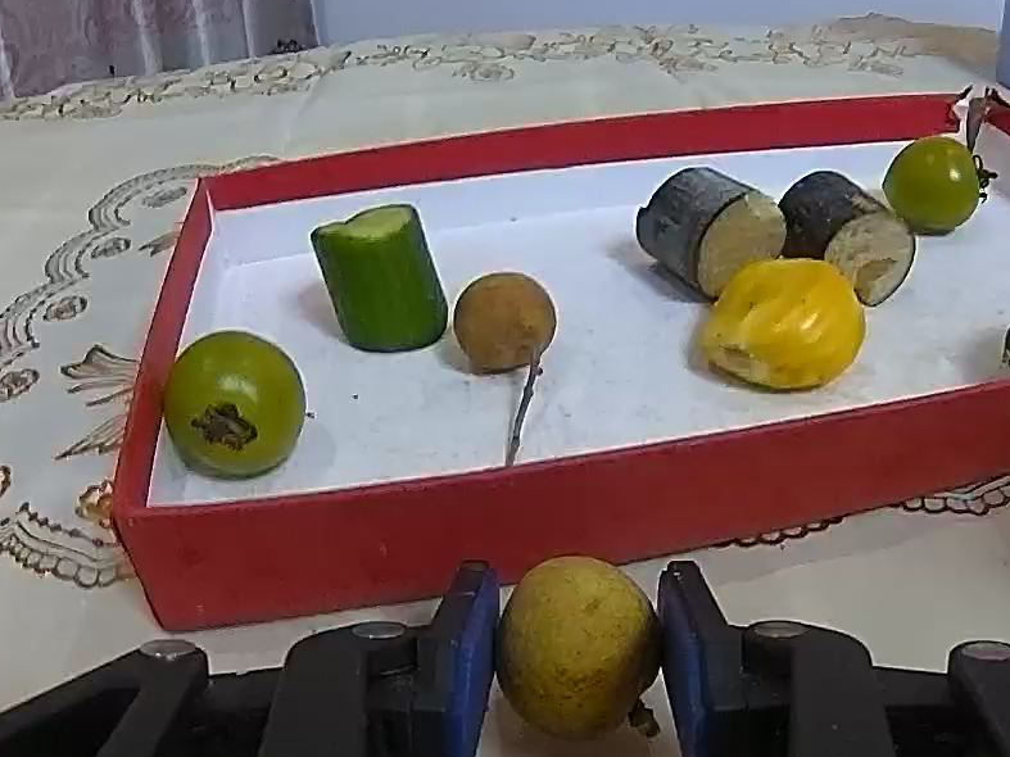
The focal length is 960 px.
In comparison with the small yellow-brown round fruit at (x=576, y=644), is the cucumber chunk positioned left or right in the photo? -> Left
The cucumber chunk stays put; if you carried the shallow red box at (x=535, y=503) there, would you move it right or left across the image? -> Left
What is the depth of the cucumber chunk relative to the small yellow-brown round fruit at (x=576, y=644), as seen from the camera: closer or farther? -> Farther
